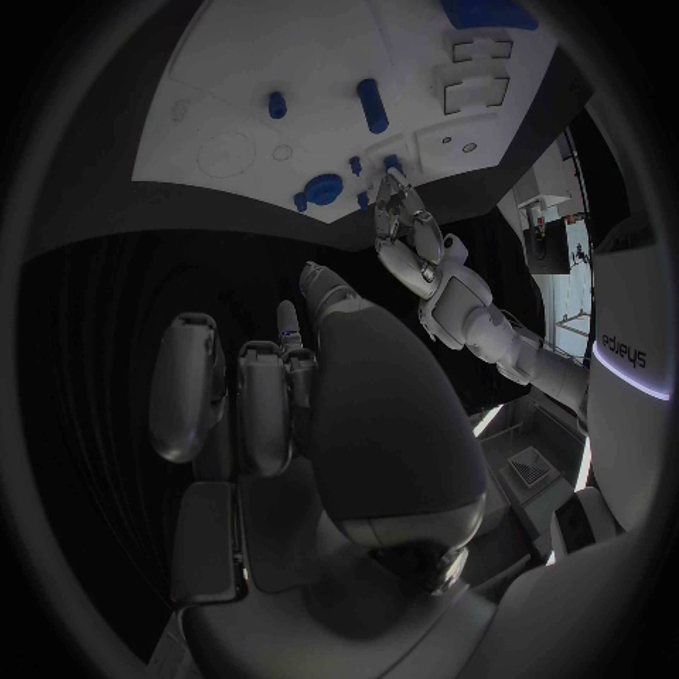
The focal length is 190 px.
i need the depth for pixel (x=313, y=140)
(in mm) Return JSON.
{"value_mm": 169}
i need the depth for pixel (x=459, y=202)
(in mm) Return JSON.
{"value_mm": 427}
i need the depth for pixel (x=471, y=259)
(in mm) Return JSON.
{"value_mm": 1059}
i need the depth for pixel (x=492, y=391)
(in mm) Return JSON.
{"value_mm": 1086}
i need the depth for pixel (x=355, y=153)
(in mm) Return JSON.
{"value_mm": 207}
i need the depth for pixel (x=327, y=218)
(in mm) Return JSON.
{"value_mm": 405}
